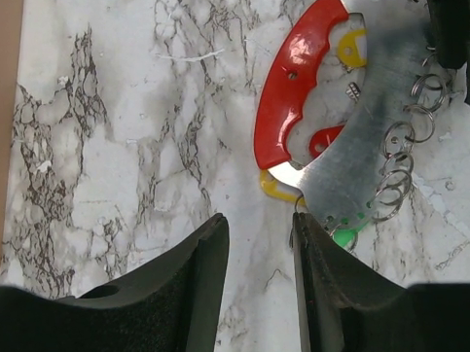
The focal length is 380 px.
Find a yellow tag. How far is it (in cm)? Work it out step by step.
Pixel: (349, 55)
Edge pixels: (351, 31), (351, 67)
Size in the image = 67 − 31 = 36 px
Real size ≈ 2.3 cm
Depth = focal length × real size / size in the image = 380 × 2.3 / 36 = 24.3 cm
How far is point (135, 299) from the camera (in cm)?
6.8
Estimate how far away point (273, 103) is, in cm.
22.8
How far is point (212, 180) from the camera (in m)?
0.234
